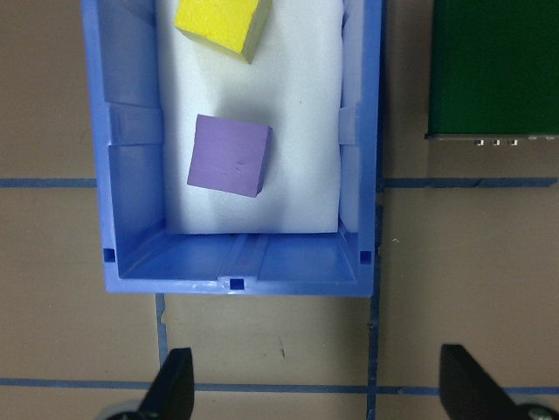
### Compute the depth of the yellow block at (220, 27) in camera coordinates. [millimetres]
314 millimetres

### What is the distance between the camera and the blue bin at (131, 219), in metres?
0.329 metres

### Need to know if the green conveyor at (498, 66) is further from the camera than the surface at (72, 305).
no

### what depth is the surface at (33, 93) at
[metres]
0.424 metres

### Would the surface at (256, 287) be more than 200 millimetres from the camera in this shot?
yes

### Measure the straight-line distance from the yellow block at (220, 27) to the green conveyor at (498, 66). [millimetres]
228 millimetres

